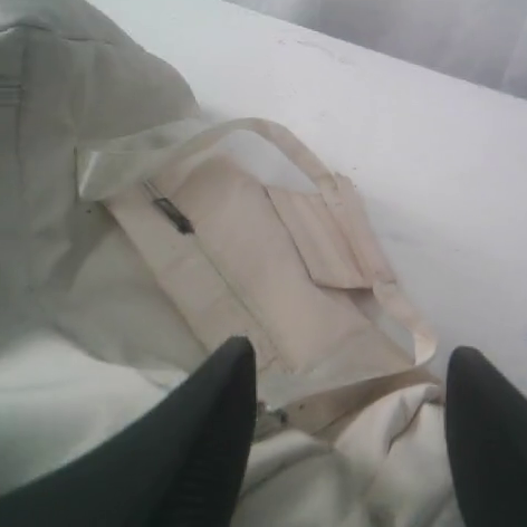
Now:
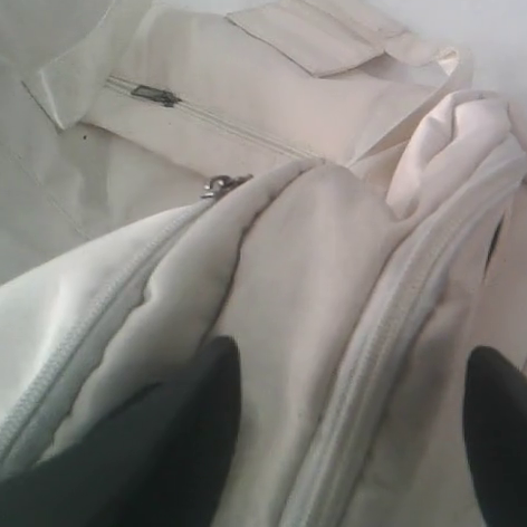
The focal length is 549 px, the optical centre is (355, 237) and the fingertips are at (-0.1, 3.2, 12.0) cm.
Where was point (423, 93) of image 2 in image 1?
[394, 355]
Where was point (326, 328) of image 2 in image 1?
out of view
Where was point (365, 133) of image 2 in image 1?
[331, 360]
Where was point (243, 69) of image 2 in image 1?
[260, 242]
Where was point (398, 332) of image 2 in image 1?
out of view
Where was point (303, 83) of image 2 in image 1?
[301, 282]
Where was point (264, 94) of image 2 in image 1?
[265, 272]
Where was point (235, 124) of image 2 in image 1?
[229, 281]
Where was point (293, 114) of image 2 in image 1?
[281, 304]
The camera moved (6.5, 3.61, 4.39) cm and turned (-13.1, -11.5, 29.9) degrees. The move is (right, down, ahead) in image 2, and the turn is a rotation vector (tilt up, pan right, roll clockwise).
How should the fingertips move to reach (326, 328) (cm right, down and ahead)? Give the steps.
In image 1: out of view, so can't triangulate
Estimated depth ≈ 13.4 cm
Right of the camera = (x - centre x) × depth / focal length = (326 - 355) × 13.4 / 549 = -0.7 cm
Down from the camera = (y - centre y) × depth / focal length = (328 - 237) × 13.4 / 549 = 2.2 cm
Offset = (right, down, depth) - fingertips = (-0.7, 2.2, 13.4) - (-0.1, 3.2, 12.0) = (-0.6, -1.0, 1.4) cm
Would closing now pinch that exact spot? no
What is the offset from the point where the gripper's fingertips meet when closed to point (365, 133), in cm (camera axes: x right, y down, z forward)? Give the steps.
In image 1: (331, 360)
Lens distortion: small
With the camera's turn undone = (331, 360) rotated by (13.1, 11.5, -29.9) degrees = (469, 206)
Disparity in x = 469 - 365 = 104 px
Pixels from centre = 469 - 355 = 114 px
Depth = (focal length × move right - pixels from centre × move ahead) / disparity = (549 × 6.5 - 114 × 4.39) / 104 = (3568.5 - 500.46) / 104 = 3068.04 / 104 = 29.5 cm
Right of the camera = (x - centre x) × depth / focal length = (365 - 355) × 29.5 / 549 = 0.5 cm
Down from the camera = (y - centre y) × depth / focal length = (133 - 237) × 29.5 / 549 = -5.6 cm
Offset = (right, down, depth) - fingertips = (0.5, -5.6, 29.5) - (-0.1, 3.2, 12.0) = (0.6, -8.8, 17.5) cm
Would closing now pinch that exact spot? no
